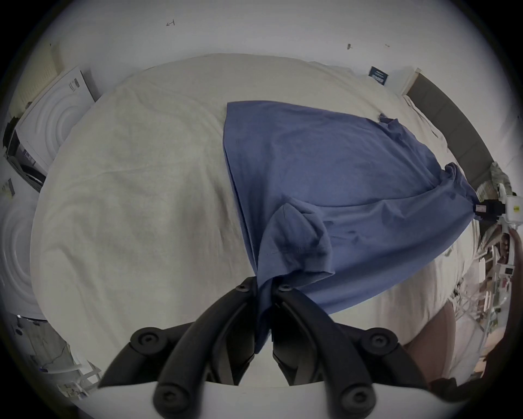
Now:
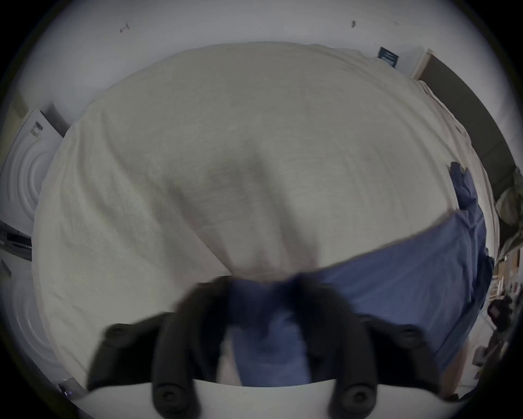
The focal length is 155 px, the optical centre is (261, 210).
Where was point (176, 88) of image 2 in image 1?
[217, 76]
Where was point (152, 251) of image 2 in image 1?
[206, 125]
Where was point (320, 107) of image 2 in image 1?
[297, 94]
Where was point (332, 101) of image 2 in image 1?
[305, 92]
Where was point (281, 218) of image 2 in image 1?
[267, 121]
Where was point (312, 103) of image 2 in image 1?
[292, 92]
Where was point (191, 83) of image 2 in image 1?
[227, 75]
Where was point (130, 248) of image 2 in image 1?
[192, 125]
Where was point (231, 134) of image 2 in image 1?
[249, 97]
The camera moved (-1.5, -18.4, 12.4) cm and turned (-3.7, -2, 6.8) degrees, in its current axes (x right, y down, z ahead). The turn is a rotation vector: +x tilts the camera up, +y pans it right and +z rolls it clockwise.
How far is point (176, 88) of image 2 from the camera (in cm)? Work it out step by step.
In image 1: (217, 76)
Lens distortion: too large to triangulate
Depth ≈ 19.2 cm
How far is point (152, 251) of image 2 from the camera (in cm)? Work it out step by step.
In image 1: (206, 125)
Lens distortion: too large to triangulate
Depth ≈ 10.5 cm
